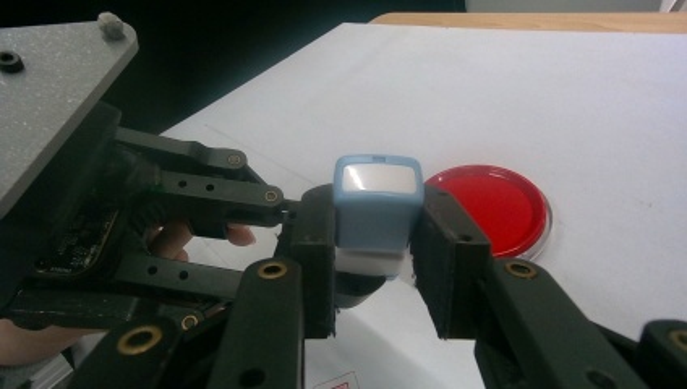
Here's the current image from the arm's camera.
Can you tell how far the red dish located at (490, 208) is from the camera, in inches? 8.1 inches
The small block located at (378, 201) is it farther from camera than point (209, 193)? No
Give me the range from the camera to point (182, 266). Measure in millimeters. 118 millimeters
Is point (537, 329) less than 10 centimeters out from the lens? Yes
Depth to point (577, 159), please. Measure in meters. 0.231 meters
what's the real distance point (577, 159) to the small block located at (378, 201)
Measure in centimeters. 20.6 centimeters
